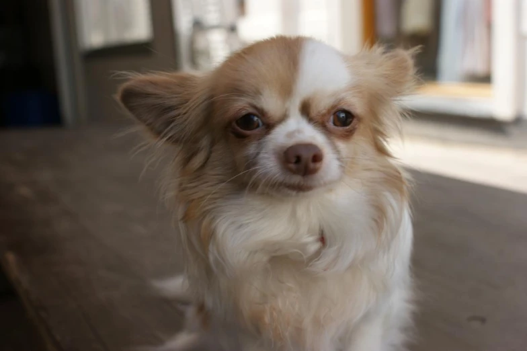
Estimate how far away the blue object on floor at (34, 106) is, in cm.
281.7
